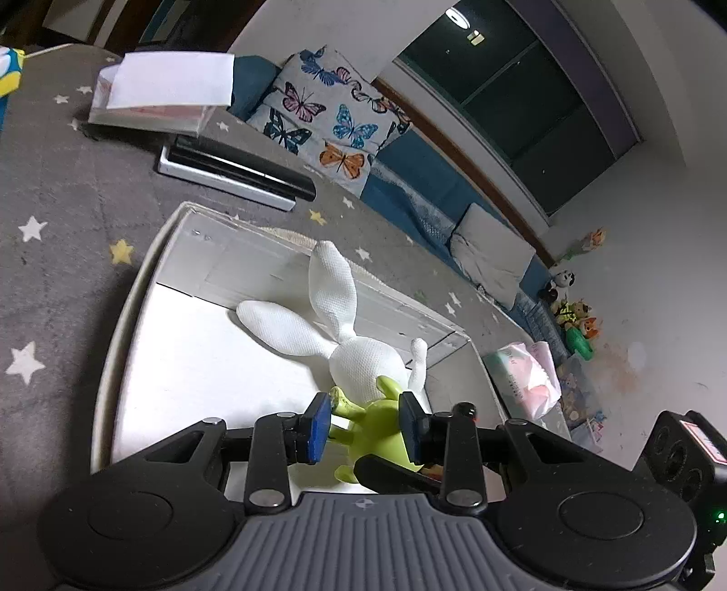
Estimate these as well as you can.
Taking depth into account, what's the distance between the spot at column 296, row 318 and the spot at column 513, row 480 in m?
0.19

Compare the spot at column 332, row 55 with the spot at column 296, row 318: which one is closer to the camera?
spot at column 296, row 318

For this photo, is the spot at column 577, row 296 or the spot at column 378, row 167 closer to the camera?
spot at column 378, row 167

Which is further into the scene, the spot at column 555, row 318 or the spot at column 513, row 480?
spot at column 555, row 318

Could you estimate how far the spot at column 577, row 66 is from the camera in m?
1.74

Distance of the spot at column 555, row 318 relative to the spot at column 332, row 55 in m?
2.23

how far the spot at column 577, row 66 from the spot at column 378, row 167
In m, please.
2.06

